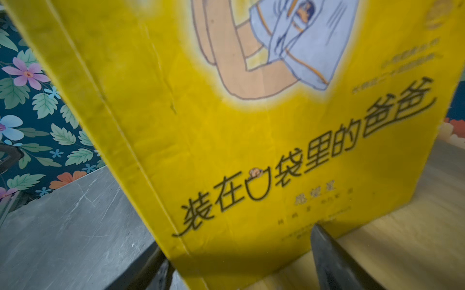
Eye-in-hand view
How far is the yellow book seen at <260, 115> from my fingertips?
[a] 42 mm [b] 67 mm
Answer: b
